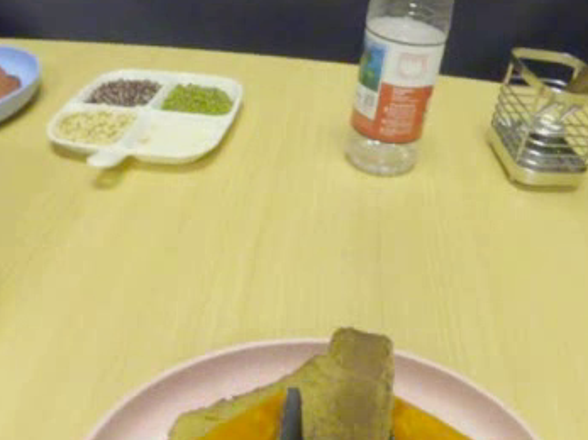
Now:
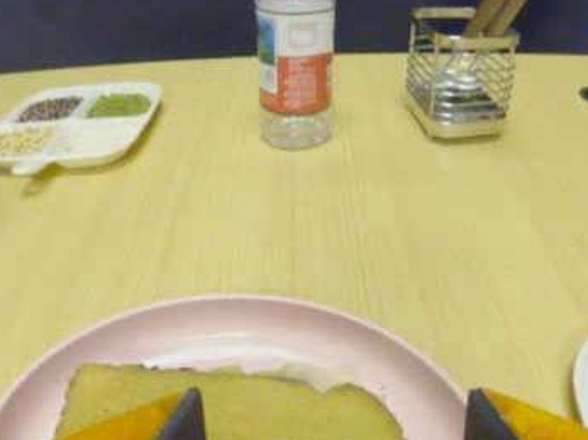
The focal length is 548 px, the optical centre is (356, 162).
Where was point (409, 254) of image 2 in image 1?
[489, 302]
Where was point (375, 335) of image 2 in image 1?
[472, 392]
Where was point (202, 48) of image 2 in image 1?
[282, 45]
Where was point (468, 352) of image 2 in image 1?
[542, 406]
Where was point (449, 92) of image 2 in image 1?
[538, 139]
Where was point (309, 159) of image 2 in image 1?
[392, 188]
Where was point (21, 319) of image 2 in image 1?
[91, 329]
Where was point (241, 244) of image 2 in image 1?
[327, 273]
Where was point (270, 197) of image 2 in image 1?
[355, 224]
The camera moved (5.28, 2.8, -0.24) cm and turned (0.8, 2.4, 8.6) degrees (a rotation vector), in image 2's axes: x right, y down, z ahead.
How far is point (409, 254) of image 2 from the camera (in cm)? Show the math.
In image 1: (489, 302)
Lens distortion: too large to triangulate
Depth ≈ 33.7 cm
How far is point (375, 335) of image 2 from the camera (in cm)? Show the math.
In image 1: (472, 392)
Lens distortion: too large to triangulate
Depth ≈ 22.7 cm
